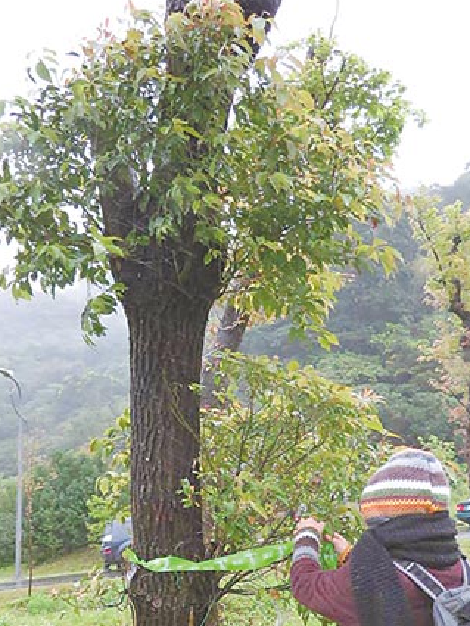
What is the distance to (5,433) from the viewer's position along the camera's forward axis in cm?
4764

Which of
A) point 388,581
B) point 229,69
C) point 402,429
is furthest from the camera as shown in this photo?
point 402,429

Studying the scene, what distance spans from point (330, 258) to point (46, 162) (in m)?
1.12

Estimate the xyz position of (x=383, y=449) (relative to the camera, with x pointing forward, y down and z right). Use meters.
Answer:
(2.68, 0.59, 0.63)

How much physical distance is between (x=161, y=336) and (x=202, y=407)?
0.55m

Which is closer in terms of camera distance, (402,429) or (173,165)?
(173,165)

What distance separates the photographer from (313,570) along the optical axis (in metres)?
1.95

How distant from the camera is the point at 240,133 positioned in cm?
239

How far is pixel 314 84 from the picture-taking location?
6465 millimetres

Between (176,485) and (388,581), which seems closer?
(388,581)

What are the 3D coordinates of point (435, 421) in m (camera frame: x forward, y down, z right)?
(29.44, 5.10, 9.15)

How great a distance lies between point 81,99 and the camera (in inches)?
89.1

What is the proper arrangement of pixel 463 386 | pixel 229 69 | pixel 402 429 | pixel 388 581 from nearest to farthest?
pixel 388 581
pixel 229 69
pixel 463 386
pixel 402 429

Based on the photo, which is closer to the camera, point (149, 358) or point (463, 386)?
point (149, 358)

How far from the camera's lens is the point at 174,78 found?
2.34 meters

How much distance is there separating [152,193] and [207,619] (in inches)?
65.1

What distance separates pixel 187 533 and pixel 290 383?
730 mm

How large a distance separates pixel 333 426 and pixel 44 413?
50730mm

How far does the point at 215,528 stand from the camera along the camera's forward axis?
2.48m

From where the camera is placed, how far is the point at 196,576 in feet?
7.85

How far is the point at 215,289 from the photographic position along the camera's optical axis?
2.76m

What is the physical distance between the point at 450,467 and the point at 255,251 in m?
1.36

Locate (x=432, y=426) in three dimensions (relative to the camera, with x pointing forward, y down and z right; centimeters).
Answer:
(2941, 530, 902)
